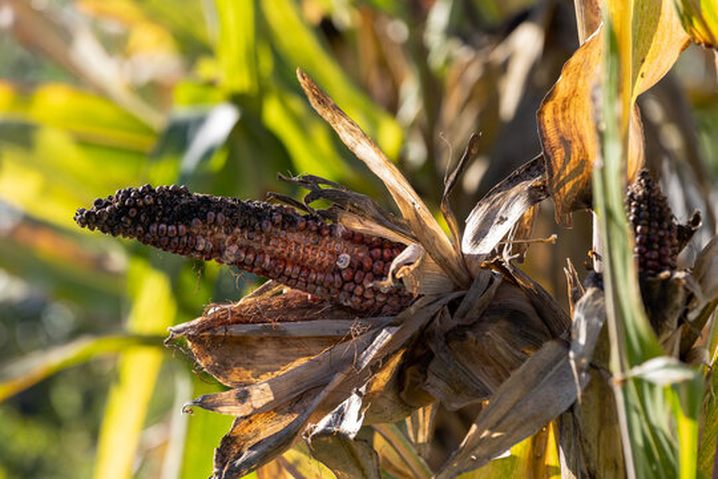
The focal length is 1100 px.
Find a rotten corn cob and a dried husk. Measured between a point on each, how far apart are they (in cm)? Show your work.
Rotten corn cob: pixel (255, 241), depth ≈ 50.6 cm
Dried husk: pixel (266, 334), depth ≈ 54.8 cm
Difference in the image plane ≈ 4.6 cm
Depth difference = 54.8 - 50.6 = 4.2 cm
Total distance = sqrt(difference in the image plane^2 + depth difference^2) = sqrt(4.6^2 + 4.2^2) = 6.2 cm
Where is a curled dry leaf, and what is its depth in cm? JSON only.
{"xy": [390, 180], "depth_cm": 54.1}
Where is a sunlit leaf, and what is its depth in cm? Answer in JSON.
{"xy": [577, 131], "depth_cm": 52.3}
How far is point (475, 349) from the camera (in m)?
0.533
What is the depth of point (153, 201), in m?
0.486
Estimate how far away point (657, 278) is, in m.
0.471
